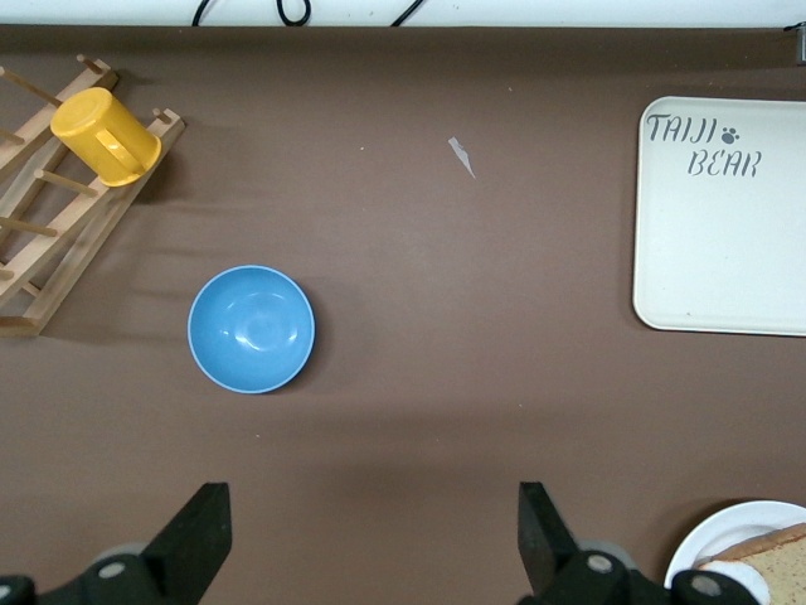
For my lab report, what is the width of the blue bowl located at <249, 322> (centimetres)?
13.3 cm
